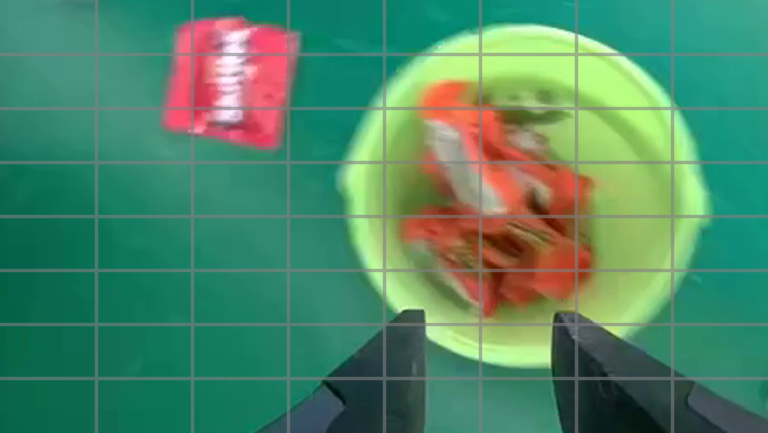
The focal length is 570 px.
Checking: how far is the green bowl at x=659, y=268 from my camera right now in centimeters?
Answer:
Around 24.0 cm.
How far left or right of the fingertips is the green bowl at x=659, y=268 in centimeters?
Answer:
7.9 cm right.
